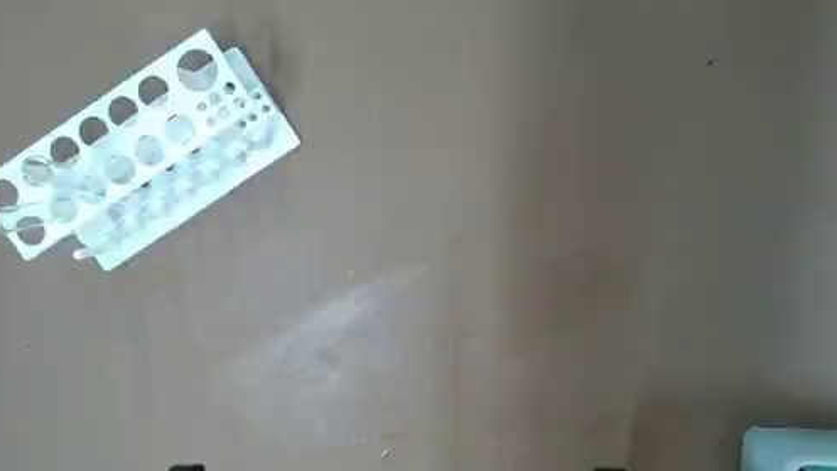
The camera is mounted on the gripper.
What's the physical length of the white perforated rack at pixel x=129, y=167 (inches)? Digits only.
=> 9
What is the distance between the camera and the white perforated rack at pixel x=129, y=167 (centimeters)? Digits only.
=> 50
